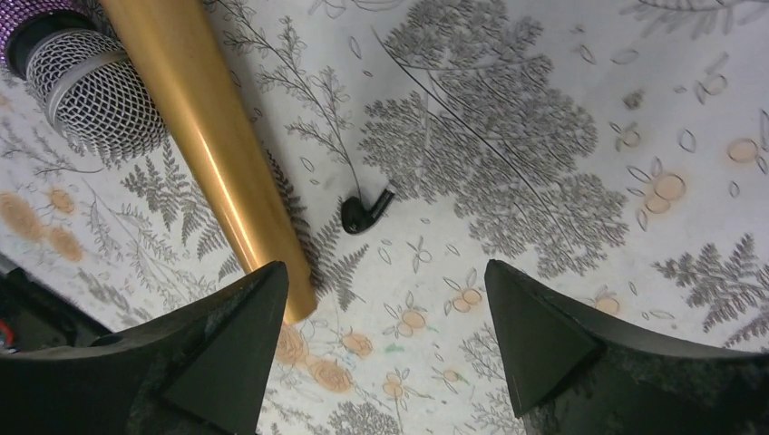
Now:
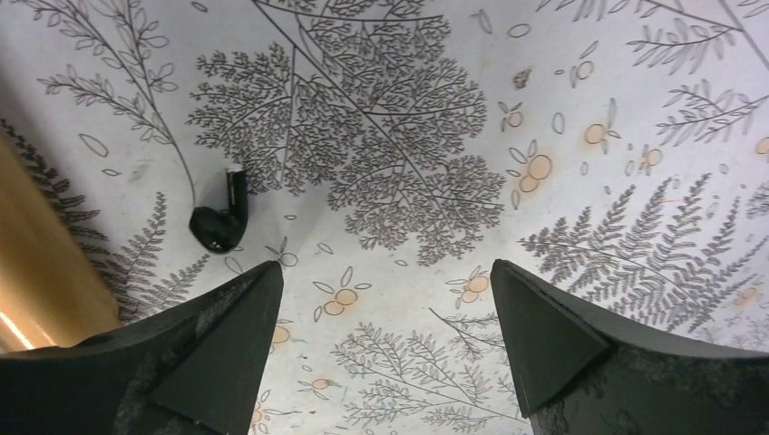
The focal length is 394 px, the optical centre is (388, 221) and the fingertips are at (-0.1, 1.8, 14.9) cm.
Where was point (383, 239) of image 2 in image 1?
[503, 247]
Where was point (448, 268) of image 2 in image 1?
[570, 284]
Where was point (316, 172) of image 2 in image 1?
[444, 186]
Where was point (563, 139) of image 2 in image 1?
[697, 157]
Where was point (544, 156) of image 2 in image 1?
[674, 175]
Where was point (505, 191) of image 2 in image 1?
[629, 211]
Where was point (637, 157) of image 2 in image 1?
out of view
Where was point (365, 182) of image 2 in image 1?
[485, 195]
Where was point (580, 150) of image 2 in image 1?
[724, 170]
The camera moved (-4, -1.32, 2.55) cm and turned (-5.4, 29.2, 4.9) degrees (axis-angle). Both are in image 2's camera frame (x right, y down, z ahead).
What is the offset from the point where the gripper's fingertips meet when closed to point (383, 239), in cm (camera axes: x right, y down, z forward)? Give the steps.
Same point in image 1: (503, 247)
Lens distortion: small
Without the rotation = (503, 247) rotated by (5.4, -29.2, -4.9) degrees = (298, 208)
Shift in x = 298 - 383 = -85 px
Pixels from centre = 298 - 388 = -90 px
Depth = (focal length · move right - pixels from centre · move ahead) / shift = (394 · (-4) - (-90) · 2.55) / (-85) = (-1576 - (-229.5)) / (-85) = -1346.5 / (-85) = 15.8 cm
Right of the camera = (x - centre x) · depth / focal length = (383 - 388) · 15.8 / 394 = -0.2 cm
Down from the camera = (y - centre y) · depth / focal length = (239 - 221) · 15.8 / 394 = 0.7 cm
From the fingertips = (right, down, depth) - fingertips = (-0.2, 0.7, 15.8) - (-0.1, 1.8, 14.9) = (-0.1, -1.1, 0.9) cm
Between the fingers? maybe
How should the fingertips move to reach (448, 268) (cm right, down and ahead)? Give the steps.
Same point in image 1: (570, 284)
Lens distortion: small
Without the rotation = (570, 284) rotated by (5.4, -29.2, -4.9) degrees = (360, 236)
Shift in x = 360 - 448 = -88 px
Pixels from centre = 360 - 388 = -28 px
Depth = (focal length · move right - pixels from centre · move ahead) / shift = (394 · (-4) - (-28) · 2.55) / (-88) = (-1576 - (-71.4)) / (-88) = -1504.6 / (-88) = 17.1 cm
Right of the camera = (x - centre x) · depth / focal length = (448 - 388) · 17.1 / 394 = 2.6 cm
Down from the camera = (y - centre y) · depth / focal length = (268 - 221) · 17.1 / 394 = 2.0 cm
From the fingertips = (right, down, depth) - fingertips = (2.6, 2.0, 17.1) - (-0.1, 1.8, 14.9) = (2.7, 0.2, 2.2) cm
Between the fingers? no
